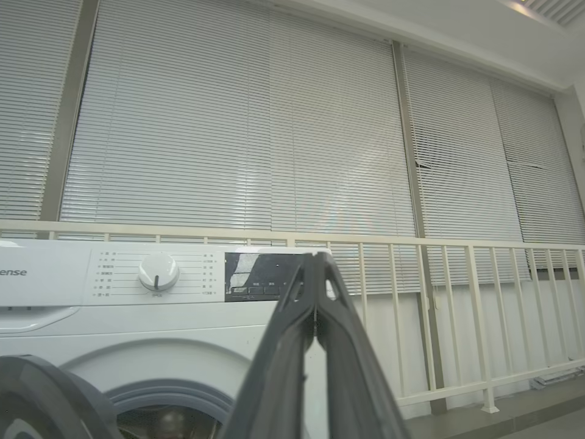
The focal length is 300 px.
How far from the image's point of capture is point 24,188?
3.838 ft

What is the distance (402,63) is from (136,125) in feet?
5.227

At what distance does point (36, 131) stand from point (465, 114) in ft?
7.601

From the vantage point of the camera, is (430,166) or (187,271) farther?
(430,166)

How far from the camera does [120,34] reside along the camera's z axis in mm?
1422

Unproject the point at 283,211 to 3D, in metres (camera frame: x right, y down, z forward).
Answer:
(-0.043, -0.040, 1.433)

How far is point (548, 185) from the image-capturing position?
2000mm

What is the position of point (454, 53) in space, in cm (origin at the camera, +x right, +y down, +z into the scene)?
(111.1, -114.1, 193.1)

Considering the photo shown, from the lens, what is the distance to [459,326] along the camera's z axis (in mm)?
1513

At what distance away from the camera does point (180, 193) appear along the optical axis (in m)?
1.332

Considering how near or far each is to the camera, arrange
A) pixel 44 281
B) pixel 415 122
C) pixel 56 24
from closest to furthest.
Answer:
pixel 44 281 → pixel 56 24 → pixel 415 122

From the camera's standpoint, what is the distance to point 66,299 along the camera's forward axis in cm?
40.5

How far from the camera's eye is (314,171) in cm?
152.3

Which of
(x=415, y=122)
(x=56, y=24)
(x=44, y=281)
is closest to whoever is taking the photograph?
(x=44, y=281)

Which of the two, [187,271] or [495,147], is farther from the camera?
[495,147]

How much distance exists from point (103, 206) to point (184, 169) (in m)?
0.348

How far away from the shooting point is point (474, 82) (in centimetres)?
201.9

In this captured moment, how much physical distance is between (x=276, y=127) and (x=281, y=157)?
0.167m

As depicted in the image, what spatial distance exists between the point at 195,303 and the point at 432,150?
171.0cm

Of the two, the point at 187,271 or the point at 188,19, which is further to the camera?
the point at 188,19

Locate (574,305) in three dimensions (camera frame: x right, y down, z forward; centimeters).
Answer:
(175.4, 54.1, 171.5)

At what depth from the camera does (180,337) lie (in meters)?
0.435

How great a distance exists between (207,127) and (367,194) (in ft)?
2.821
